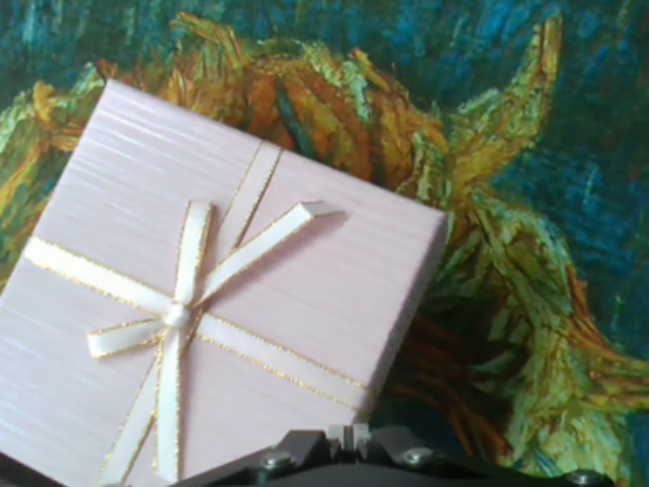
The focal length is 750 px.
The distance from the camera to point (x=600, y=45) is 32 cm.
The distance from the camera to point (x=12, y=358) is 30 cm.
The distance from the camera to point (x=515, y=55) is 33 cm.
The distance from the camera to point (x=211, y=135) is 30 cm.
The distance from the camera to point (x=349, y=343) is 28 cm.
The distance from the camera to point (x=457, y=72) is 34 cm.
